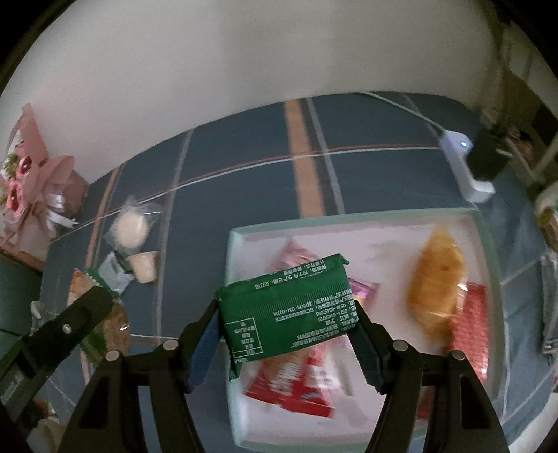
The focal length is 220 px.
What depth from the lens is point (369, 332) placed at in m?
0.084

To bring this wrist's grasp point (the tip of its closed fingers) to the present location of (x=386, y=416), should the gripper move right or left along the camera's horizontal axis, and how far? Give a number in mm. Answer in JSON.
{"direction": "right", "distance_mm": 28}

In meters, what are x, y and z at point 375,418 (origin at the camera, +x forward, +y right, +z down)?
(0.145, 0.092, 0.172)

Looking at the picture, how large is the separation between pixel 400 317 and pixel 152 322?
0.288 metres

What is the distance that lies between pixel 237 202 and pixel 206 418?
269mm

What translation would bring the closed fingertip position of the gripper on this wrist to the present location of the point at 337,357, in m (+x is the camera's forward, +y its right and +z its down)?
(0.049, 0.050, 0.069)

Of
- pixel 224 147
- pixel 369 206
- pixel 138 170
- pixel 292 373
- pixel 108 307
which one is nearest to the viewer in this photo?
pixel 108 307

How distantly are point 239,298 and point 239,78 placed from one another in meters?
0.364

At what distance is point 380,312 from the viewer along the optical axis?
0.185m

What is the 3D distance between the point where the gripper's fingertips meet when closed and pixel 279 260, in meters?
0.070

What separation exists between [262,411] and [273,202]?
233 millimetres

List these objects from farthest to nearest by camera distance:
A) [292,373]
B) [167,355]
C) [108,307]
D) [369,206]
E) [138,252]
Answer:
[138,252]
[369,206]
[292,373]
[108,307]
[167,355]

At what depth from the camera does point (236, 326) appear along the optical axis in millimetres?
98

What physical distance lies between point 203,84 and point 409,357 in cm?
43.1

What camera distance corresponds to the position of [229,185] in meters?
0.276

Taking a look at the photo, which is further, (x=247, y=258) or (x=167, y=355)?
(x=247, y=258)

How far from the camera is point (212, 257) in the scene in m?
0.242

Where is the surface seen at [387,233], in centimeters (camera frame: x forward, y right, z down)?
(21.0, 11.3, -1.2)

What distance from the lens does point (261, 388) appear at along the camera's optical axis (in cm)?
13.4

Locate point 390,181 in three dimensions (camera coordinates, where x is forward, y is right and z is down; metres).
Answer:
(0.235, 0.135, -0.079)

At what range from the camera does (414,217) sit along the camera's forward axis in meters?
0.194

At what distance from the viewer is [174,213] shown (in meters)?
0.280

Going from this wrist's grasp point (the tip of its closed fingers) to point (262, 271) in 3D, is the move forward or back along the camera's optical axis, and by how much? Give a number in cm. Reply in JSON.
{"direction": "forward", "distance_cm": 9.2}

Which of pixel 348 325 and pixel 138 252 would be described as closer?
pixel 348 325

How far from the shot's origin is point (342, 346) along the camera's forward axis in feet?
0.594
